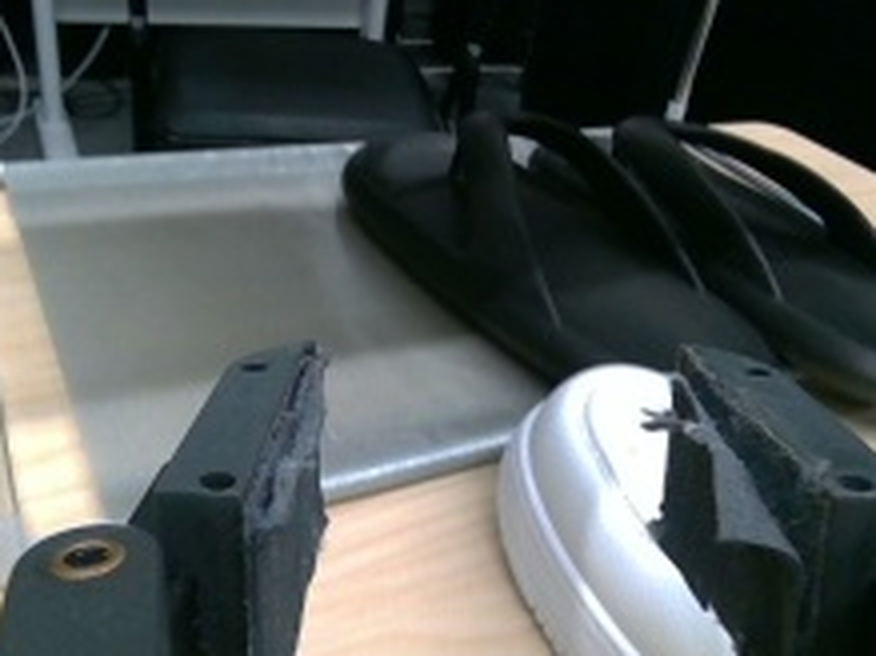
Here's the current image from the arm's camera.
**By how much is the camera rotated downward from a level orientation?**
33°

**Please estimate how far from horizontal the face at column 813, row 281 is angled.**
2°

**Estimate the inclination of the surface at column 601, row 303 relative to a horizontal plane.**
4°

